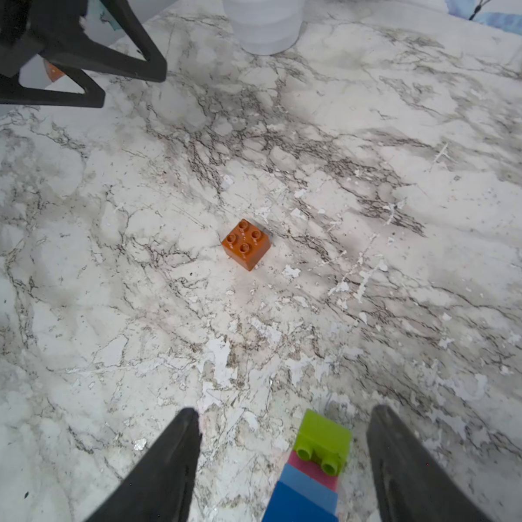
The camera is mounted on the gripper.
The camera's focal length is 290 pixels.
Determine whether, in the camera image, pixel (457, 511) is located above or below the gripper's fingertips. below
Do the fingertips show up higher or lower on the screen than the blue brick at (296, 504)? higher
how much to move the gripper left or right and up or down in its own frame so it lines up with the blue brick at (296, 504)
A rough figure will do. right by 0.01 metres; down by 0.07 metres
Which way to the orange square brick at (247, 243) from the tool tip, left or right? left
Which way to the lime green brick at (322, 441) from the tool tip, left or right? right
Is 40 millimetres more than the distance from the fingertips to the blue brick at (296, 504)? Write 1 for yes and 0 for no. 0
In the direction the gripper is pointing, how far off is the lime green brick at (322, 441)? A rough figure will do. 0.05 metres
